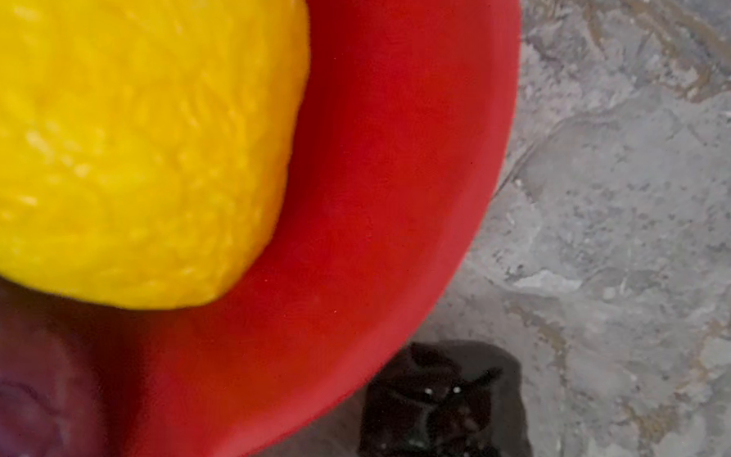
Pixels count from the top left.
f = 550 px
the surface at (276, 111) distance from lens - 68 mm.
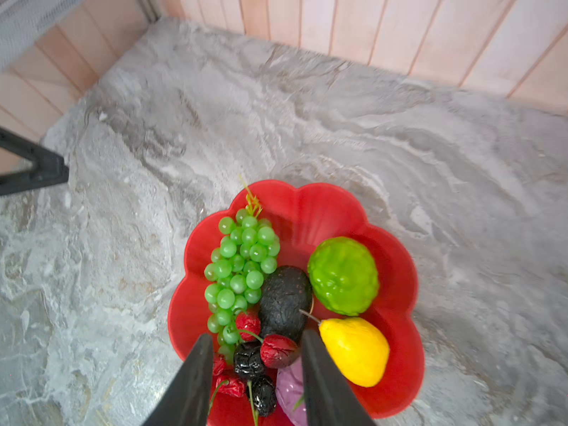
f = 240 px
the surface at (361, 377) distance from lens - 216 mm.
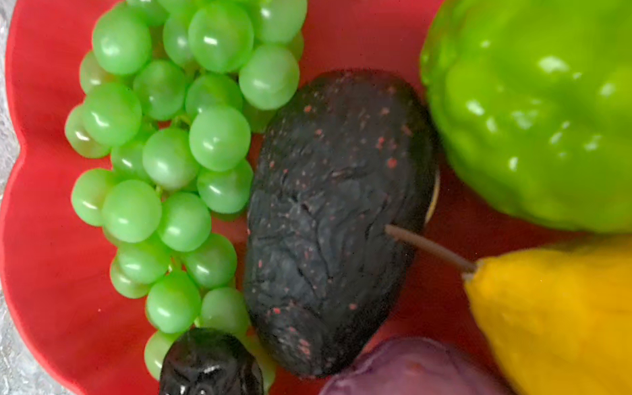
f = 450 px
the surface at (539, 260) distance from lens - 118 mm.
